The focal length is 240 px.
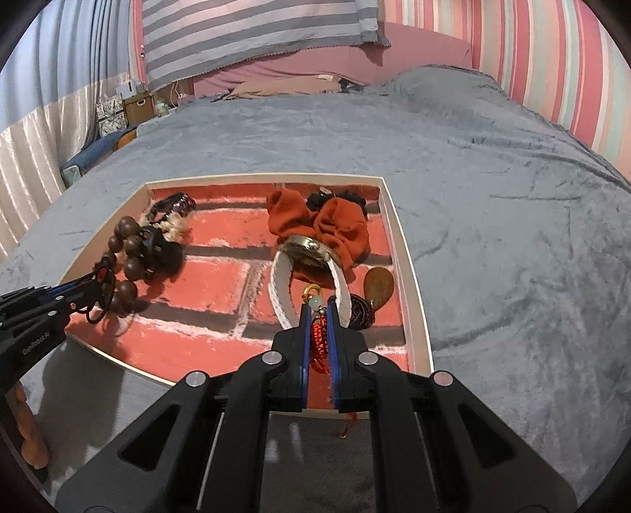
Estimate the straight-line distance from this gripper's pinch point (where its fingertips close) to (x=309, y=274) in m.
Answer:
0.07

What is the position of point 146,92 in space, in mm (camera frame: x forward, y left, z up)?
(1354, 1429, 1344)

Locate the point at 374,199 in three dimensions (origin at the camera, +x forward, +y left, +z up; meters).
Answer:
(0.281, -0.070, 0.062)

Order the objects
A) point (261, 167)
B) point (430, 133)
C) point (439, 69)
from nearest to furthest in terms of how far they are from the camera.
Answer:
point (261, 167) < point (430, 133) < point (439, 69)

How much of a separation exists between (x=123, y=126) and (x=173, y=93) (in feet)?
1.59

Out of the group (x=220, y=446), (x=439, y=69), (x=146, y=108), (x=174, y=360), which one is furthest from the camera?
(x=146, y=108)

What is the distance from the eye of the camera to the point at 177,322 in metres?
0.17

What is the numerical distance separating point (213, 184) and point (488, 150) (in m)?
0.54

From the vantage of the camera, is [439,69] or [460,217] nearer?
[460,217]

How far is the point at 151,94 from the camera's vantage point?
133.9 cm

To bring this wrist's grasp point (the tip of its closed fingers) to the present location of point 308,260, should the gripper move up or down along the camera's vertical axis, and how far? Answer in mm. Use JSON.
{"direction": "up", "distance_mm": 29}

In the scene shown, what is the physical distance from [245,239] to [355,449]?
206mm

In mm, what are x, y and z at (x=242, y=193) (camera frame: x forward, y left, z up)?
(293, 92, 72)

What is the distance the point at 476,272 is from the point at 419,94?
1011 mm

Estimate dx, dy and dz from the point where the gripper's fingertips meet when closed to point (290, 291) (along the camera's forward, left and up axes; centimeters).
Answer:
(6.1, 2.1, 0.5)

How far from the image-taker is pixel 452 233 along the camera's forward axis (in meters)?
0.24

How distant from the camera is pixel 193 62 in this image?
116.3 cm

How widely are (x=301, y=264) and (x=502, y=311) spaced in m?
0.18

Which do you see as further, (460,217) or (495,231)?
(460,217)

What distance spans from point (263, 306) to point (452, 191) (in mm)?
302

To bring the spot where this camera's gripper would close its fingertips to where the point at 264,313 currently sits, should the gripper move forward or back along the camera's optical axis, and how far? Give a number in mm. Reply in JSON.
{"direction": "forward", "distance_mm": 47}

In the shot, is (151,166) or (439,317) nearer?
(439,317)

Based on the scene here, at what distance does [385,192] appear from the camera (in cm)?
25.0

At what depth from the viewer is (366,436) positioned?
109 mm

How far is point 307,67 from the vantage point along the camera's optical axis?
125.2 cm

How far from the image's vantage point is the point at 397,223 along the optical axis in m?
0.20

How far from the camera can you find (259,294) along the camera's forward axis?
0.19 meters
